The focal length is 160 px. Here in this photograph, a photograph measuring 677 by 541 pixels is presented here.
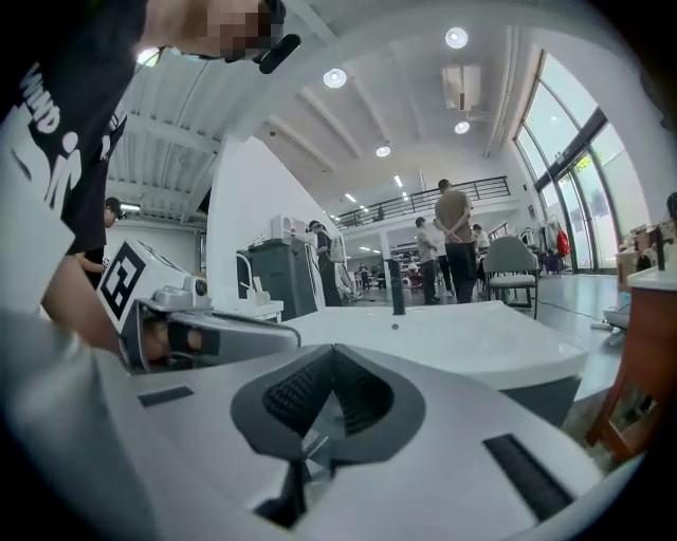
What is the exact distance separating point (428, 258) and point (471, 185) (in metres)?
4.641

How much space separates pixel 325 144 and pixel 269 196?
14.977 ft

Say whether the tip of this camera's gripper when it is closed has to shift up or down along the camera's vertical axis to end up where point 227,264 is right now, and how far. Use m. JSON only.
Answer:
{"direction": "up", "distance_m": 0.085}

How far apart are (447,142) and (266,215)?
23.219 feet

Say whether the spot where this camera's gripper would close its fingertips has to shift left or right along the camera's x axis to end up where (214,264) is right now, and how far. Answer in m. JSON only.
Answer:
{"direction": "left", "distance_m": 1.054}

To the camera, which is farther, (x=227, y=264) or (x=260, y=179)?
(x=260, y=179)

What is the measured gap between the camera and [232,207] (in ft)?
4.386

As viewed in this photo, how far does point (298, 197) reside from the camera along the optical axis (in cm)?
344.9

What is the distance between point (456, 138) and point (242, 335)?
779.5 centimetres

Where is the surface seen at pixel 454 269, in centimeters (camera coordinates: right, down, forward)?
(131.6, 2.0, 156.3)

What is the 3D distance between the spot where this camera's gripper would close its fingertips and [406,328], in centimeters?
36.1

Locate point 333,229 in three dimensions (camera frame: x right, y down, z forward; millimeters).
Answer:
(-124, -1144, 4636)

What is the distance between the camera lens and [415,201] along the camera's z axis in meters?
5.714

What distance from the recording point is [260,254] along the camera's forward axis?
145.9 centimetres

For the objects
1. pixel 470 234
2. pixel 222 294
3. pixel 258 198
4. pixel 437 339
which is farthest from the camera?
pixel 258 198

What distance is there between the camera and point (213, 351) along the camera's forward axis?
3.82 inches

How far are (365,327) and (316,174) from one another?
7.844 meters

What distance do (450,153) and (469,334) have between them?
744.1 centimetres

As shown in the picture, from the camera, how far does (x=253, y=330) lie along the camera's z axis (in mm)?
114

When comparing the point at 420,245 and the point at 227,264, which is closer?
the point at 227,264

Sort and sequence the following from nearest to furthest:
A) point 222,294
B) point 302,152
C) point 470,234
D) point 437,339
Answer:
point 437,339
point 222,294
point 470,234
point 302,152

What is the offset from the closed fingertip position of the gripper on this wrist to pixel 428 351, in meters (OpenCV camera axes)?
(0.176, 0.101, 0.145)

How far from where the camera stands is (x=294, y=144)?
4995 millimetres

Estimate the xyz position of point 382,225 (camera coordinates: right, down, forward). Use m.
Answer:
(1.786, -1.717, 6.134)

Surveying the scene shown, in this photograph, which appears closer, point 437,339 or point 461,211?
point 437,339

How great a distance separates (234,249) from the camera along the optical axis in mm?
1342

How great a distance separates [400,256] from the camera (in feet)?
19.555
